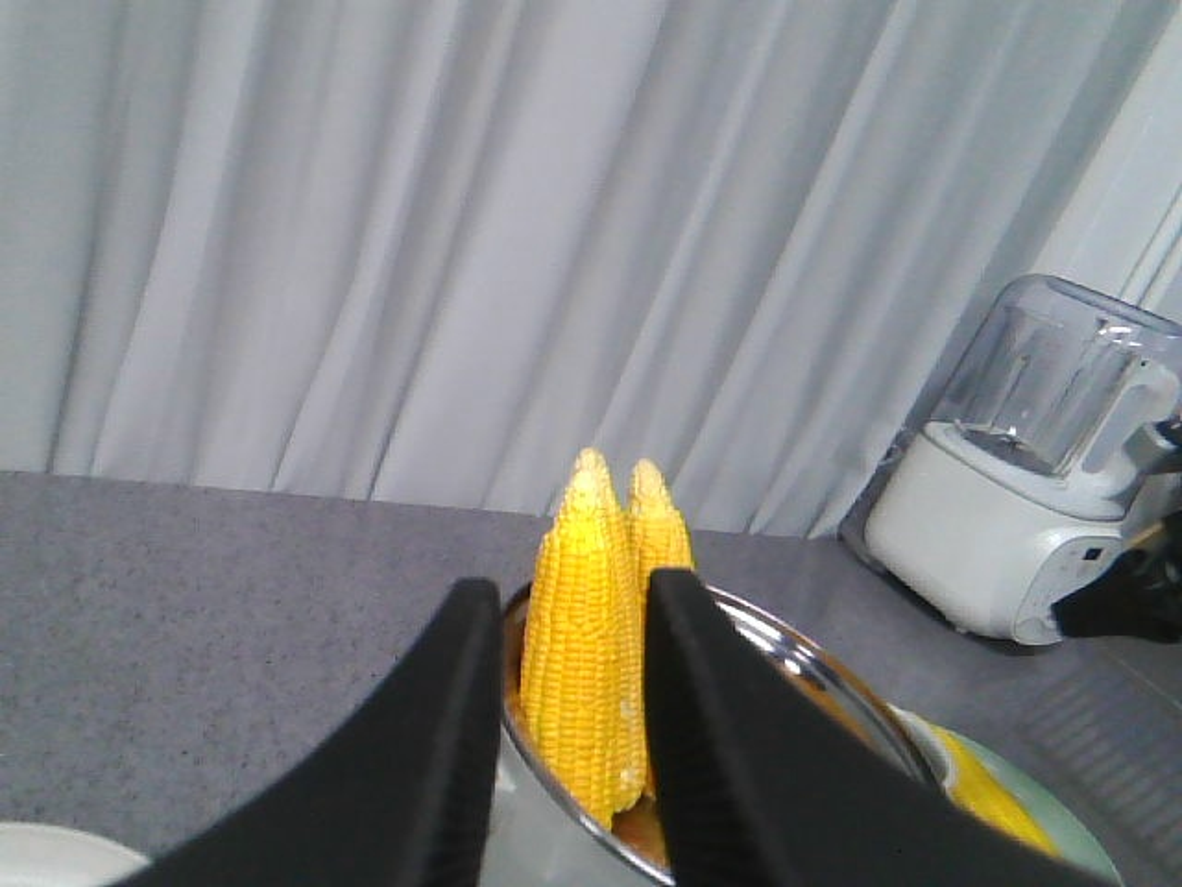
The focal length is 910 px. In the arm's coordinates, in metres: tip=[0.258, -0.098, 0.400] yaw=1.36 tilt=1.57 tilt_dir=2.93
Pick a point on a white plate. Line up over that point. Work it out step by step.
White plate: pixel (39, 854)
Spot straight below the gripper: below the image
Gap right in the image: about -0.122 m
Gap up in the image: about 0.191 m
Image right, in the arm's axes = (cos(yaw), sin(yaw)) = (cos(1.36), sin(1.36)) = (0.209, 0.978)
Image up, in the arm's axes = (-sin(yaw), cos(yaw)) = (-0.978, 0.209)
Move = gap right * image right + gap up * image up = -0.122 * (0.209, 0.978) + 0.191 * (-0.978, 0.209) = (-0.212, -0.079) m
Target = tip + move = (0.258, -0.098) + (-0.212, -0.079) = (0.046, -0.177) m
Length of the move = sqrt((-0.212)^2 + (-0.079)^2) = 0.226 m
Lined up before moving (within 0.02 m)? 0.226 >= 0.02, so no
